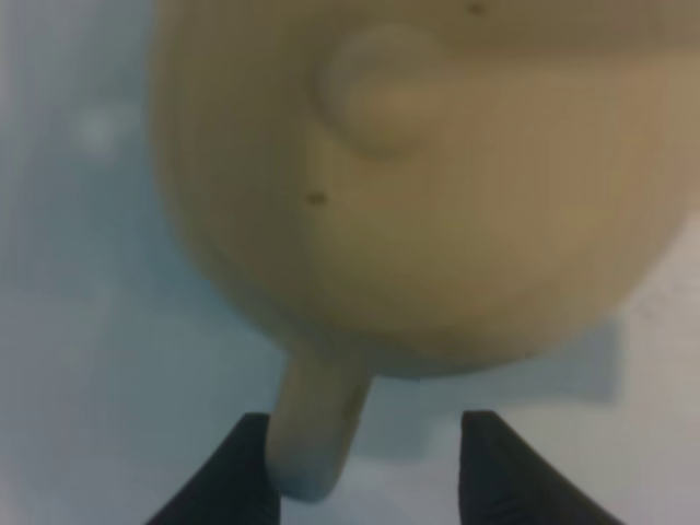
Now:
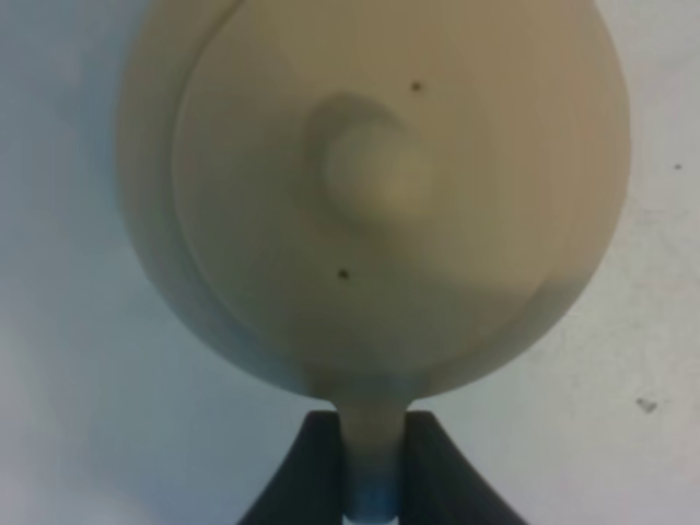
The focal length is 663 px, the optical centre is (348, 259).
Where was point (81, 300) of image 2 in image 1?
[184, 433]
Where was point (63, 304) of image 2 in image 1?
[168, 441]
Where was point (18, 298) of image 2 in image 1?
[122, 443]
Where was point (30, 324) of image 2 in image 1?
[140, 470]
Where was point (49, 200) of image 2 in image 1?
[128, 328]
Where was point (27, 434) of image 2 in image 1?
out of view
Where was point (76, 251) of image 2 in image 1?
[166, 378]
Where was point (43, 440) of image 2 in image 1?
out of view
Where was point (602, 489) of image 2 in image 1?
out of view
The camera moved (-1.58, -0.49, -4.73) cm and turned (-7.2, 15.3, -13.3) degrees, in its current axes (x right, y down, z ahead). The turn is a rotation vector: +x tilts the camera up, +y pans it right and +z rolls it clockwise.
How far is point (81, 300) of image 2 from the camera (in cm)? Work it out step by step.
In image 1: (184, 433)
Lens distortion: small
Without the rotation = (184, 433) rotated by (7.2, -15.3, 13.3) degrees = (-46, 294)
Parallax in x = -46 - 81 = -127 px
Pixels from centre = -46 - 348 = -394 px
Depth = (focal length * move right - pixels from centre * move ahead) / parallax = (663 * (-1.58) - (-394) * (-4.73)) / (-127) = (-1047.54 - 1863.62) / (-127) = -2911.16 / (-127) = 22.9 cm
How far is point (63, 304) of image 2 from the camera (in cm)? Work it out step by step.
In image 1: (168, 441)
Lens distortion: small
Without the rotation = (168, 441) rotated by (7.2, -15.3, 13.3) degrees = (-67, 299)
Parallax in x = -67 - 63 = -130 px
Pixels from centre = -67 - 348 = -415 px
Depth = (focal length * move right - pixels from centre * move ahead) / parallax = (663 * (-1.58) - (-415) * (-4.73)) / (-130) = (-1047.54 - 1962.95) / (-130) = -3010.49 / (-130) = 23.2 cm
